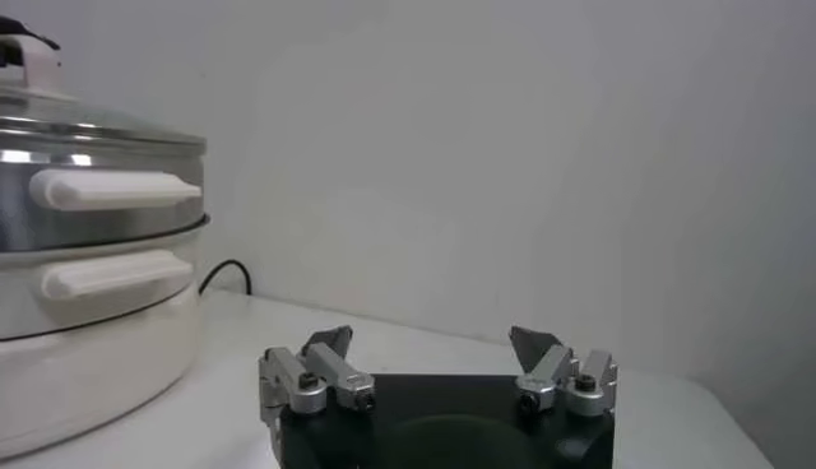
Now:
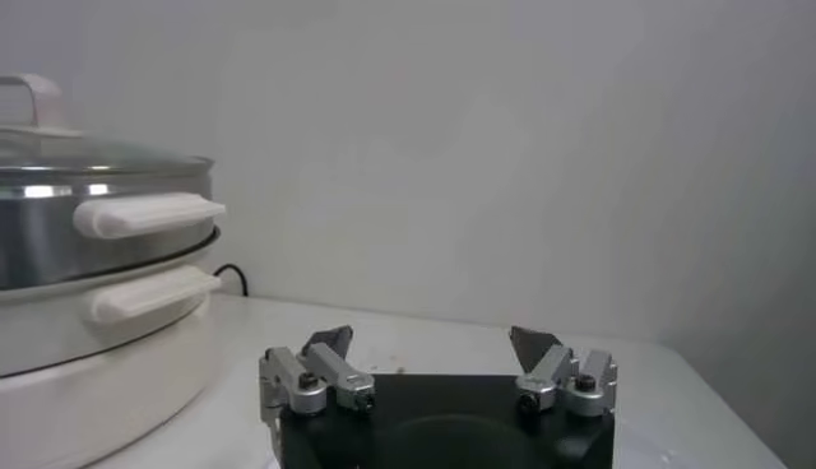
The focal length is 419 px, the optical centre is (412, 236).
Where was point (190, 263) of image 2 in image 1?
[166, 247]
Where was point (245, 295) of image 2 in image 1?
[248, 293]
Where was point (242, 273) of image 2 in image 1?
[247, 270]
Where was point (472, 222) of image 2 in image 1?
[482, 230]
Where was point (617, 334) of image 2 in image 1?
[639, 364]
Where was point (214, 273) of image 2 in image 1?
[214, 267]
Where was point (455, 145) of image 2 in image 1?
[468, 148]
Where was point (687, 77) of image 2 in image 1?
[729, 80]
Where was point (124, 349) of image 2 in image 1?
[82, 331]
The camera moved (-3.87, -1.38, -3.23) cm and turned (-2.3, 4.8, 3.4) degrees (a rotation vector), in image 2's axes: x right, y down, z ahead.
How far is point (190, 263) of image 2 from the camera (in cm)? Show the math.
Match in image 1: (166, 247)
Lens distortion: small
With the camera's turn undone = (166, 247) rotated by (2.3, -4.8, -3.4) degrees = (117, 247)
Shift in x = 117 − 190 = -73 px
Pixels from centre = 117 − 412 = -295 px
Depth = (focal length × move right − pixels from centre × move ahead) / shift = (419 × (-3.87) − (-295) × (-3.23)) / (-73) = (-1621.53 − 952.85) / (-73) = -2574.38 / (-73) = 35.3 cm
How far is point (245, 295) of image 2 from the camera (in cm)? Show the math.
Match in image 1: (248, 293)
Lens distortion: small
With the camera's turn undone = (248, 293) rotated by (2.3, -4.8, -3.4) degrees = (210, 289)
Shift in x = 210 − 245 = -35 px
Pixels from centre = 210 − 412 = -202 px
Depth = (focal length × move right − pixels from centre × move ahead) / shift = (419 × (-3.87) − (-202) × (-3.23)) / (-35) = (-1621.53 − 652.46) / (-35) = -2273.99 / (-35) = 65.0 cm
